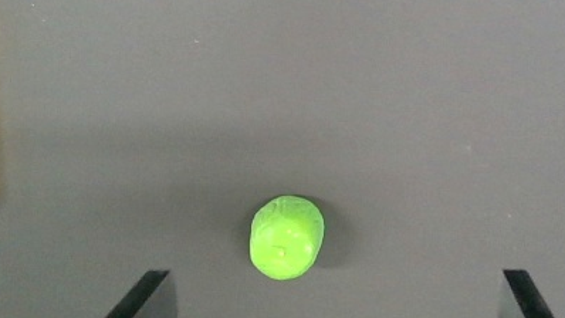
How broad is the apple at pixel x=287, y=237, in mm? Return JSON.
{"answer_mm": 73}
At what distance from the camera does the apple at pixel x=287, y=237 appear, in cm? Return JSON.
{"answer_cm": 50.9}
